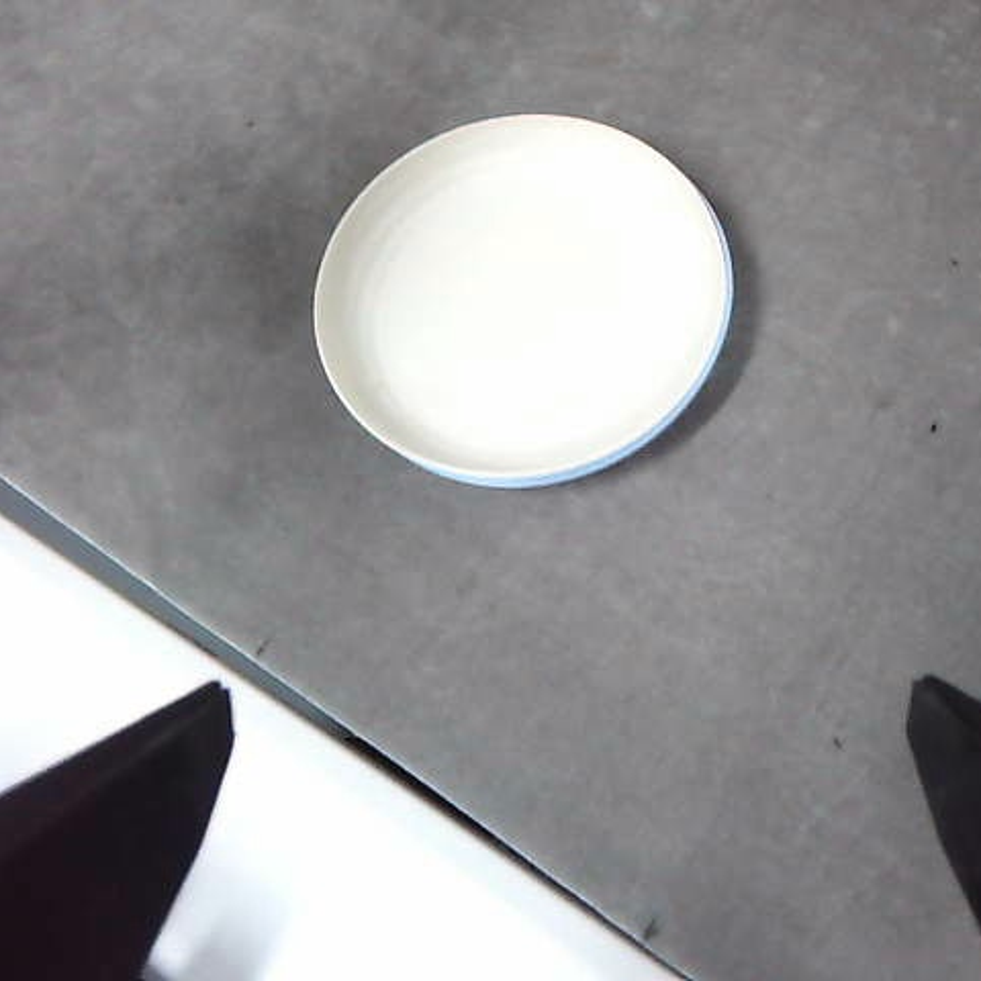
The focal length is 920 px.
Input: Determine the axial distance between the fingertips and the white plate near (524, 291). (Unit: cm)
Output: 37cm
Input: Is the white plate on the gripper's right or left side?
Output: left
